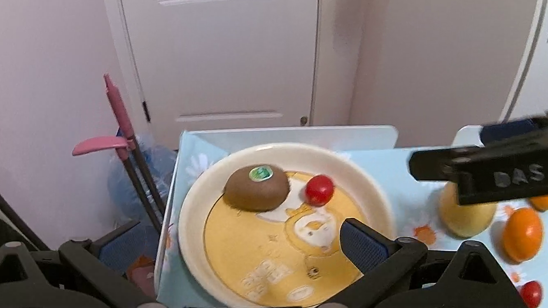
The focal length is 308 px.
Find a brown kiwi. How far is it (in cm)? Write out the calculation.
Position in the image: (257, 189)
Edges: (224, 188), (289, 188)
Apparent size = 289 − 224 = 65 px
True size ≈ 6.5 cm
Depth = focal length × true size ÷ apparent size = 308 × 6.5 ÷ 65 = 30.8 cm
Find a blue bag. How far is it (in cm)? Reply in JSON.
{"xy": [122, 189], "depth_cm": 89.8}
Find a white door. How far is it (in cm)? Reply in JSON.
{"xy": [214, 12], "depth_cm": 107.1}
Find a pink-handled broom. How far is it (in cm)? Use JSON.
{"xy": [119, 110], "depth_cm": 44.3}
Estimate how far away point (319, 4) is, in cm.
104.6
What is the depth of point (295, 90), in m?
1.31
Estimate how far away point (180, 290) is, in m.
0.24
